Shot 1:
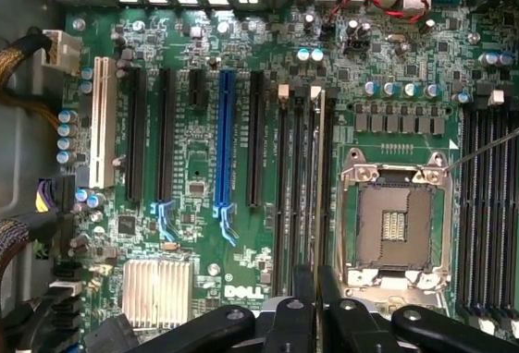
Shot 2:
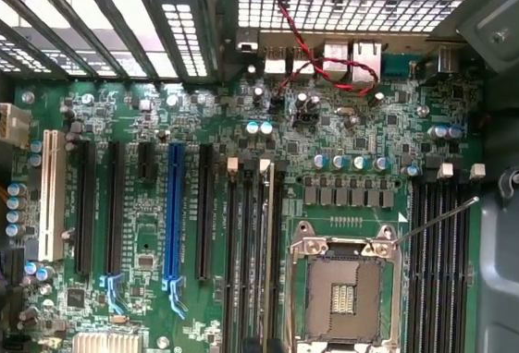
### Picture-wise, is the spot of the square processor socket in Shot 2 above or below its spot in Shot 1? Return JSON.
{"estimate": "below"}

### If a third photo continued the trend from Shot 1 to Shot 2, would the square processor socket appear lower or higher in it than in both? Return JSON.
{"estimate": "lower"}

